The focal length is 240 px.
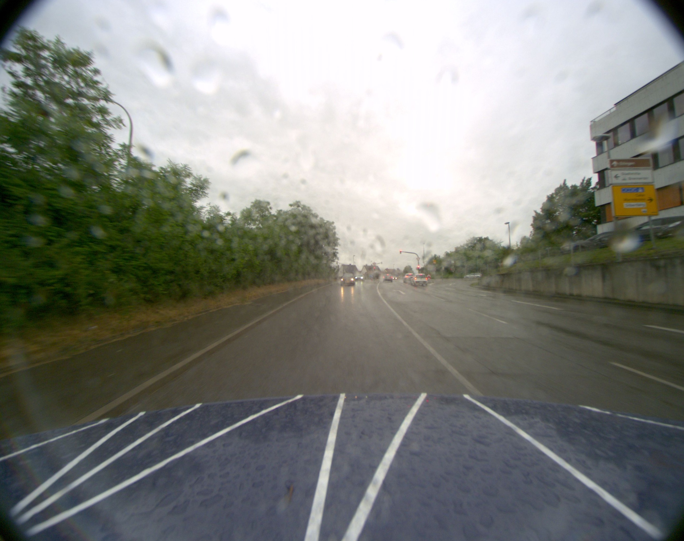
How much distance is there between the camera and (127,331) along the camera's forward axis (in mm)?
5762

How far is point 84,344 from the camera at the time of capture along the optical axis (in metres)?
4.75

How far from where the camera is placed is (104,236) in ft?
18.3

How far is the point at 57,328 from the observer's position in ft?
16.1

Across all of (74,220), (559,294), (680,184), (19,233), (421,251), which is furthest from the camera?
(421,251)

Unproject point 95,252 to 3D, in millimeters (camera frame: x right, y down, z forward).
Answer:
(-5911, -483, 5727)

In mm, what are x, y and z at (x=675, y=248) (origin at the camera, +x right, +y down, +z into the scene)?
(13928, -1009, 10072)

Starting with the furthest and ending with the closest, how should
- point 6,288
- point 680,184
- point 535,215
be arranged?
point 535,215, point 680,184, point 6,288

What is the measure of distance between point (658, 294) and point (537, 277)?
6752 millimetres

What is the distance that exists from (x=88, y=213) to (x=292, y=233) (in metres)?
17.1

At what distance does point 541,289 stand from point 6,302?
21989 mm

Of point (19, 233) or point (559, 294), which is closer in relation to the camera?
point (19, 233)

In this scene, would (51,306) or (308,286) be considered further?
(308,286)

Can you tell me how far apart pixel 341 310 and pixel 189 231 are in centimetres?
649

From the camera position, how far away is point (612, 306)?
34.5ft

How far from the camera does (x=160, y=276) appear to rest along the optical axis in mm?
7421

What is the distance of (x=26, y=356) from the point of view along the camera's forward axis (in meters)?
4.05

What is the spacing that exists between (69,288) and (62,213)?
5.65 feet

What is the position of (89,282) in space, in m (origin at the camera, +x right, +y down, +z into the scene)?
(-5.48, 0.20, 5.18)

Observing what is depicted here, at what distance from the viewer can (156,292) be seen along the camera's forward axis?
741 centimetres

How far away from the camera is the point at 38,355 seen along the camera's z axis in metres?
4.12

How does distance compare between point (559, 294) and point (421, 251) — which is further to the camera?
point (421, 251)

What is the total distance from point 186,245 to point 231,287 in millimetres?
3672
